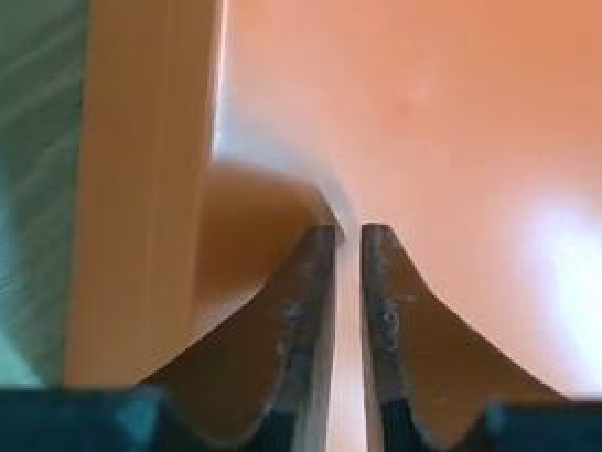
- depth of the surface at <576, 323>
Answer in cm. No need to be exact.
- 20 centimetres.
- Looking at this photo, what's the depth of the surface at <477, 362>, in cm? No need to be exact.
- 9 centimetres.
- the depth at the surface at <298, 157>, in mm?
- 146 millimetres.
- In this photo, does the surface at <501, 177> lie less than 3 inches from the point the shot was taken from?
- No.
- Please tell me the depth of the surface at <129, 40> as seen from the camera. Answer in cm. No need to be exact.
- 17 centimetres.
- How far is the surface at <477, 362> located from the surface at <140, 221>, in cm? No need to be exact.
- 9 centimetres.
